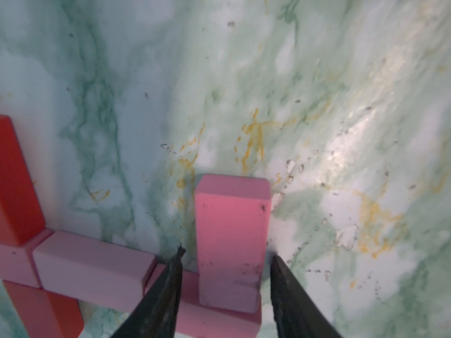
**Sideways and up-down adjustment to point the claw at the pale pink block located at (99, 272)? Tell me briefly.**
Roughly 6.2 cm left and 0.3 cm down.

**Where is the red block located at (49, 312) left-right relative to the gripper fingers, and how far? Tell me briefly.**
About 10.7 cm left.

**Point the gripper at the red block located at (49, 312): going by the camera picture, up or down? Tell me briefly.**
Camera frame says down.

